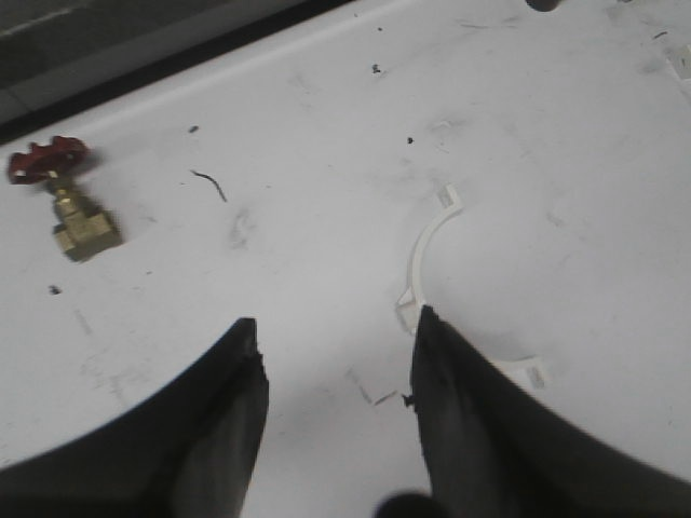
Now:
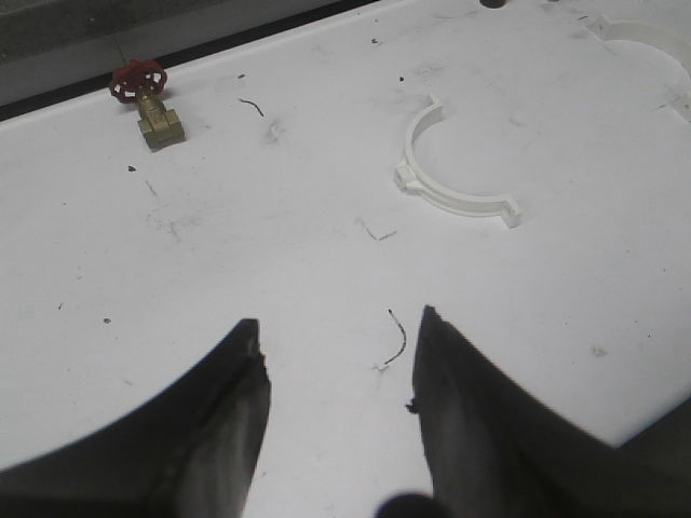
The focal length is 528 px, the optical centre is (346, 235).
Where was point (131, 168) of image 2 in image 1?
[54, 289]
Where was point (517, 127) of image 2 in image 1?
[555, 228]
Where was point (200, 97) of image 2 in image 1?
[140, 166]
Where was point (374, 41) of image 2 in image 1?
[375, 69]
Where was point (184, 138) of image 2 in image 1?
[120, 240]
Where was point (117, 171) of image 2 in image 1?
[36, 293]
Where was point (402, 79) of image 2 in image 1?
[410, 140]
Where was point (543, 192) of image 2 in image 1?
[577, 335]
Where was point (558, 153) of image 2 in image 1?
[602, 273]
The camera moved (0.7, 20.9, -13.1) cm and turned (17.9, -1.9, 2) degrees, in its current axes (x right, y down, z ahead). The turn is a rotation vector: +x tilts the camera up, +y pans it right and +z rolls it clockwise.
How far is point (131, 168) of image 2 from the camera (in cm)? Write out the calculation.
In image 1: (54, 289)
Lens distortion: small
Without the rotation = (54, 289) rotated by (-17.9, 1.9, -2) degrees = (57, 476)
Disparity in y = 476 - 168 = 308 px
Pixels from centre = 476 - 235 = 241 px
Depth = (focal length * move down - pixels from centre * move ahead) / disparity = (528 * 20.9 - 241 * (-13.1)) / 308 = (11035.2 - (-3157.1)) / 308 = 14192.3 / 308 = 46.1 cm
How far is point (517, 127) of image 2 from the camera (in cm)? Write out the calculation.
In image 1: (555, 228)
Lens distortion: small
Without the rotation = (555, 228) rotated by (-17.9, 1.9, -2) degrees = (588, 391)
Disparity in y = 391 - 127 = 264 px
Pixels from centre = 391 - 235 = 156 px
Depth = (focal length * move down - pixels from centre * move ahead) / disparity = (528 * 20.9 - 156 * (-13.1)) / 264 = (11035.2 - (-2043.6)) / 264 = 13078.8 / 264 = 49.5 cm
